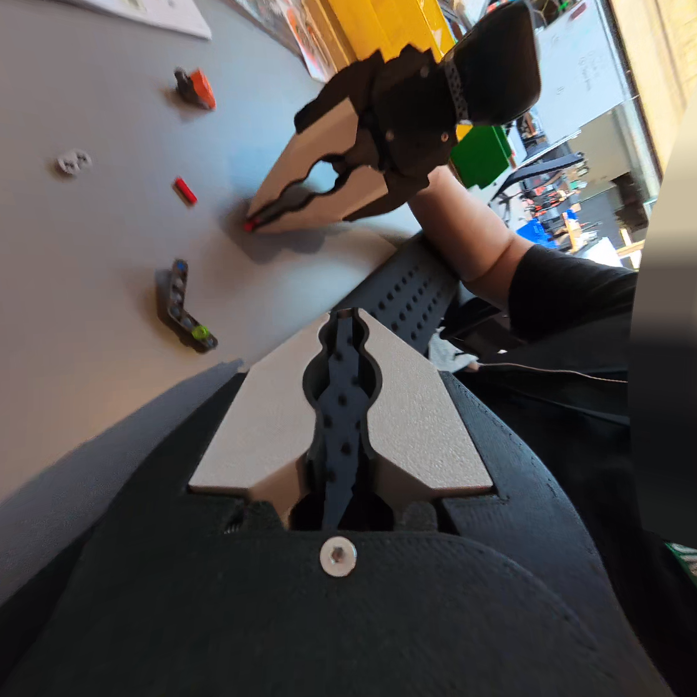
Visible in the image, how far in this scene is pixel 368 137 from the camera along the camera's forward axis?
0.219 meters

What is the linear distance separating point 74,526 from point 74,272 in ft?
0.352

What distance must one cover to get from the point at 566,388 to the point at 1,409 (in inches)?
15.04

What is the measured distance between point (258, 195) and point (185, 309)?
97mm

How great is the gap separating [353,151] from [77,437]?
0.231 meters

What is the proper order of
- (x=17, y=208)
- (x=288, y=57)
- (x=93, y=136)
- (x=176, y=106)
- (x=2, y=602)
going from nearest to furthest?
(x=2, y=602), (x=17, y=208), (x=93, y=136), (x=176, y=106), (x=288, y=57)

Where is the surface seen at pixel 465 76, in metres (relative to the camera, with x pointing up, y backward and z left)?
(0.151, -0.167, -0.065)

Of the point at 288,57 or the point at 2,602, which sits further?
the point at 288,57

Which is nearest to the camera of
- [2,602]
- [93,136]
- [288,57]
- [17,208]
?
[2,602]

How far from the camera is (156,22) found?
0.683ft

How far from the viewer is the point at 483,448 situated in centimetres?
7.2

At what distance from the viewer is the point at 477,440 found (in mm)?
74

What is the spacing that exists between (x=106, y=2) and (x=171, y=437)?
27.5 centimetres

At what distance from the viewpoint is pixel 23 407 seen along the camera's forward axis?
11.9 cm

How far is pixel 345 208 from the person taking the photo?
225 mm

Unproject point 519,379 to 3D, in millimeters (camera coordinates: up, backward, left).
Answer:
(-32, -322, -179)

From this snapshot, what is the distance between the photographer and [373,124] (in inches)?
8.16

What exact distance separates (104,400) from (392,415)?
13.2cm

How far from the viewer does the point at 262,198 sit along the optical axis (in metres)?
0.211

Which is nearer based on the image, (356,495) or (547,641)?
(547,641)

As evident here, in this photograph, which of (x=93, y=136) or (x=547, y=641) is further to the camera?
(x=93, y=136)

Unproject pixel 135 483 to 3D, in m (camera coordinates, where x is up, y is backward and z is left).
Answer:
(-0.028, -0.066, 0.045)

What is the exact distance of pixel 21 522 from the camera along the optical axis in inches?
4.41
